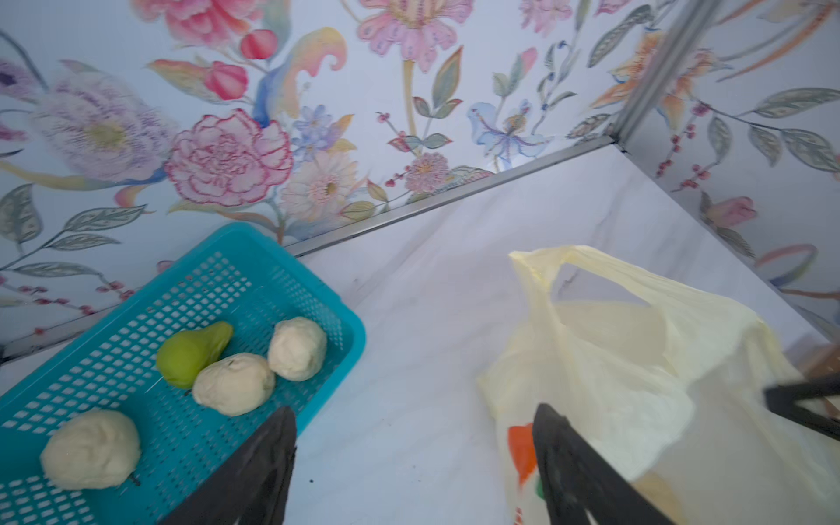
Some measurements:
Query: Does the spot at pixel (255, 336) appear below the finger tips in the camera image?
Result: No.
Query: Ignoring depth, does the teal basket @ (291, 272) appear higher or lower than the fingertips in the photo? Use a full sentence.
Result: In the photo, the teal basket @ (291, 272) appears higher than the fingertips.
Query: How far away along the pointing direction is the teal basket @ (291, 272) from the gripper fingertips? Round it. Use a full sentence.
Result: Counting only the direction the gripper points, the teal basket @ (291, 272) is ahead of the jaw tips by 26 centimeters.
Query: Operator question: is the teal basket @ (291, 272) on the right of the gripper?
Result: No.
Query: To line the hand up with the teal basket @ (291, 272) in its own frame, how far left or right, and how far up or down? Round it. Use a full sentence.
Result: To center the teal basket @ (291, 272) on the tool axis, the gripper moves 15 centimeters left and 10 centimeters down.
